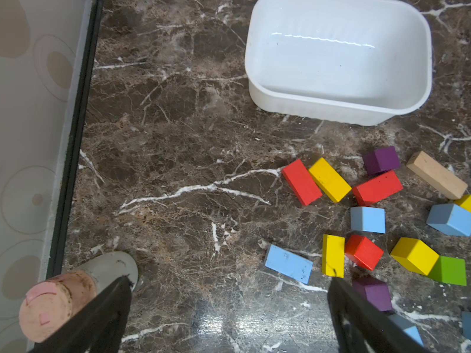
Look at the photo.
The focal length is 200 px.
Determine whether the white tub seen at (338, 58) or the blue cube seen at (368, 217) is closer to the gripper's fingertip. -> the blue cube
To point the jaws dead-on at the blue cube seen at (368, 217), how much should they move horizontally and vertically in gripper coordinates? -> right by 7.2 in; down by 3.0 in
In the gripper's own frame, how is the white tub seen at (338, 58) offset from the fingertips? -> right by 7.2 in; up by 4.1 in; forward by 12.6 in
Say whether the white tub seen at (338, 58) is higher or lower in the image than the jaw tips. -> higher
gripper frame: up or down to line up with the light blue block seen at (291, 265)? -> down
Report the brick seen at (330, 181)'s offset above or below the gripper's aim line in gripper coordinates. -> down by 1.9 in
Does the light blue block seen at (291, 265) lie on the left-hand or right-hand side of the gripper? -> right
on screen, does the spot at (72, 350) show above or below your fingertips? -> below
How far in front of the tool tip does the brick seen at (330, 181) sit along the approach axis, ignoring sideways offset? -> 7.4 in
